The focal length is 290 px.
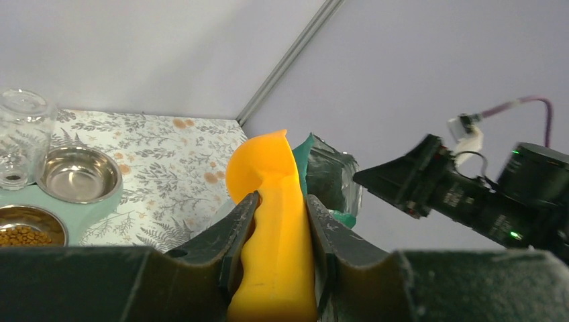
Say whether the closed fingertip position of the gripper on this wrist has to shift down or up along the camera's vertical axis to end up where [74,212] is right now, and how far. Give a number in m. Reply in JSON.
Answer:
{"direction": "down", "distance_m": 0.062}

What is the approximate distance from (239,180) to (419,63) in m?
0.702

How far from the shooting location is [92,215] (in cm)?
50.7

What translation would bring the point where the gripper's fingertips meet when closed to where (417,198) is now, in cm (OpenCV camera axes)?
(16.7, 2.5, 21.1)

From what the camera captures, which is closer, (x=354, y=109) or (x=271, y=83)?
(x=354, y=109)

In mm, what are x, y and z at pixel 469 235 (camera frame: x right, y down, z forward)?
(446, 175, 694)

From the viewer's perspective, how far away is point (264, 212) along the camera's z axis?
11.9 centimetres

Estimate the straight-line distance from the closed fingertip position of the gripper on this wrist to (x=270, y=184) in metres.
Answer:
0.010

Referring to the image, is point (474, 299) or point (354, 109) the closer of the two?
point (474, 299)

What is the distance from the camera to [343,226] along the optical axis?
10.0cm

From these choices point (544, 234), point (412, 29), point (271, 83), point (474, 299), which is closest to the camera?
point (474, 299)

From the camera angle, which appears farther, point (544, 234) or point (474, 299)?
point (544, 234)

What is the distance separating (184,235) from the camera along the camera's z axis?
63.5 centimetres

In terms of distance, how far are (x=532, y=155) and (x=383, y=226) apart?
0.552 metres

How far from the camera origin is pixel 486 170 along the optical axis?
0.657m

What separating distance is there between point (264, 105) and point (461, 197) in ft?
2.541

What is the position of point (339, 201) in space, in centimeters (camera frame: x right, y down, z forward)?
(8.9, 6.2, 47.8)

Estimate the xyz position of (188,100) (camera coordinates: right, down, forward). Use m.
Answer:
(-0.290, -0.187, 0.855)

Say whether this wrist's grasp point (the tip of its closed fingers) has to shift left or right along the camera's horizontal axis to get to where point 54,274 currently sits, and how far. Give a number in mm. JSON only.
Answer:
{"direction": "left", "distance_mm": 24}

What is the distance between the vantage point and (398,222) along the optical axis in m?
0.791

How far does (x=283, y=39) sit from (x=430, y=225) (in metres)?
0.667

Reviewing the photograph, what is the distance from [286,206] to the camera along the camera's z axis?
12.3cm

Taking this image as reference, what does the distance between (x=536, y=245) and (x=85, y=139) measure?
798 mm

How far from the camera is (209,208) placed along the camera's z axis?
0.727 m

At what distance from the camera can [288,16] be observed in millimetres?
801

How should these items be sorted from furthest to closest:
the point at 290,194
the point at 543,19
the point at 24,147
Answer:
the point at 543,19
the point at 24,147
the point at 290,194

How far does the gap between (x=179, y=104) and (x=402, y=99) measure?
62.9cm
